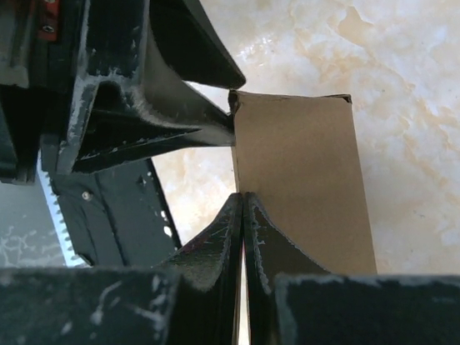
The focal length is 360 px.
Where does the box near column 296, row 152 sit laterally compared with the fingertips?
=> 23 mm to the right.
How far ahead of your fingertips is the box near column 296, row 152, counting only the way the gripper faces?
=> 25 mm.
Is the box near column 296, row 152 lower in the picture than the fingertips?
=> No.
